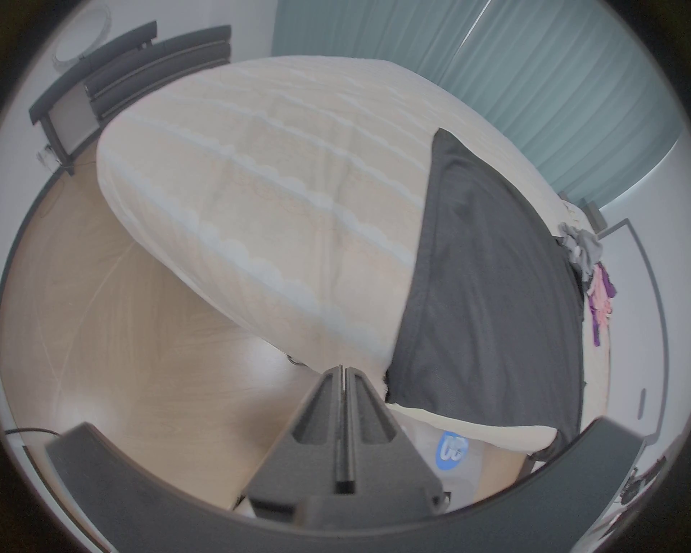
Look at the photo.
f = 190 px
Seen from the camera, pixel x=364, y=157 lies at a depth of 19.5 cm.
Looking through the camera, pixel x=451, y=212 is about 19.8 cm away.
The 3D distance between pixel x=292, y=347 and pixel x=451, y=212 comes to 22.3 cm.
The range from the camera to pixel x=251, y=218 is 13.6 cm.
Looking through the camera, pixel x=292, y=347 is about 14.2 cm away.
